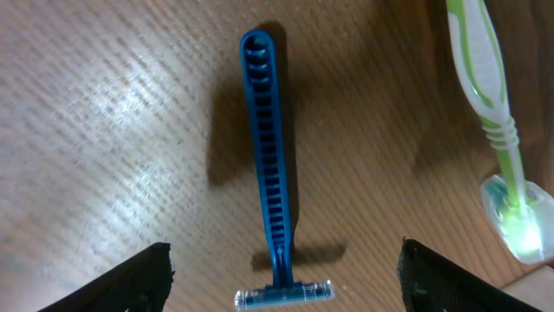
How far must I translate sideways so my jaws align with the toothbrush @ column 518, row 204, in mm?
right: 93mm

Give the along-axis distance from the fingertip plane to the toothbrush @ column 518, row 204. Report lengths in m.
0.017m

